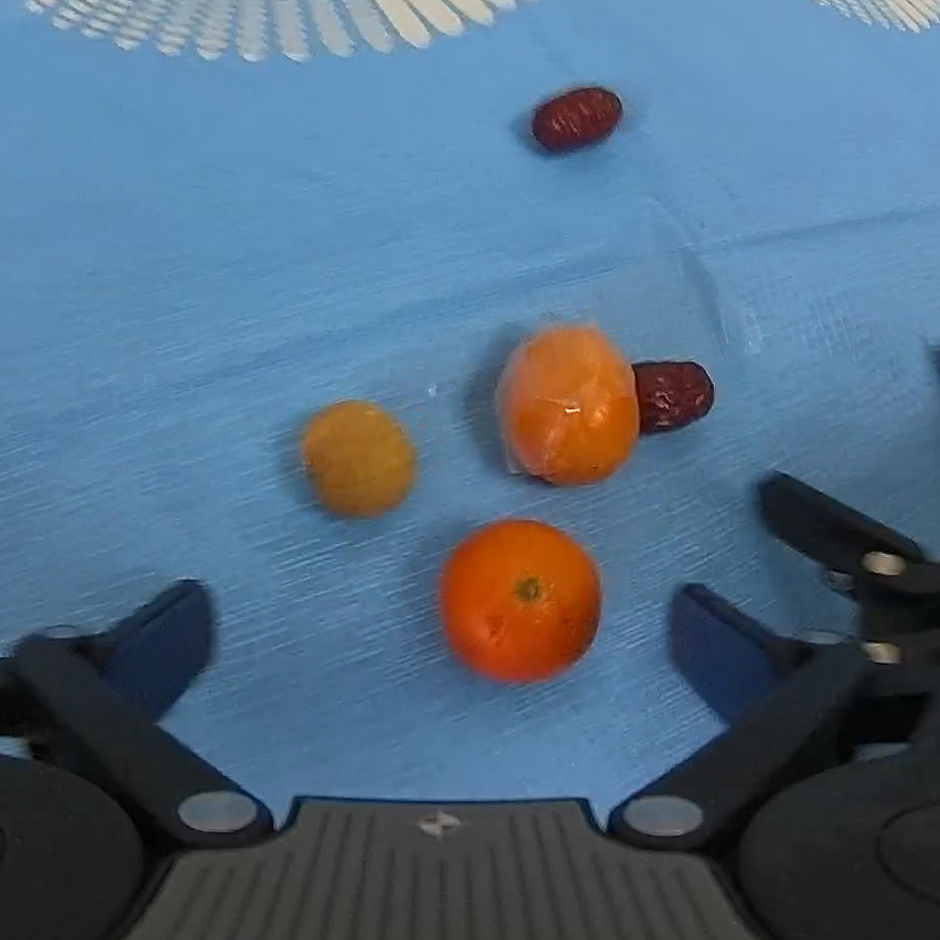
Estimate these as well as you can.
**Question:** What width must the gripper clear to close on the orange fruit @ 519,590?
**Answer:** It's about 3.5 centimetres across.

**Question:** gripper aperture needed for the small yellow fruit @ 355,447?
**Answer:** 2.4 centimetres wide.

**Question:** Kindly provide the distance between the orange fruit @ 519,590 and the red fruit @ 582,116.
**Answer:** Roughly 15.1 centimetres in a straight line.

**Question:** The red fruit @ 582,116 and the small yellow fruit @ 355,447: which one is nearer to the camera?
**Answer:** The small yellow fruit, it seems.

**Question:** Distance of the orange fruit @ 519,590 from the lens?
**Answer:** The depth is 15.5 centimetres.

